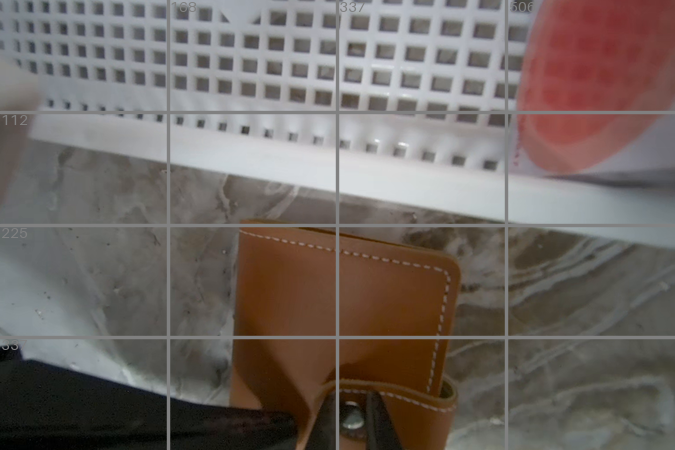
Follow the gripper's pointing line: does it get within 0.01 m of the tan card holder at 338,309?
no
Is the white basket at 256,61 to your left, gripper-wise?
yes
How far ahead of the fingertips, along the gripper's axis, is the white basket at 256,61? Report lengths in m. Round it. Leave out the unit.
0.06
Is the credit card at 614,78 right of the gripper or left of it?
right
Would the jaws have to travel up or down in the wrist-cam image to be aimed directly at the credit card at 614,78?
up
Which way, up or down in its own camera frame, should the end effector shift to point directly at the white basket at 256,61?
up
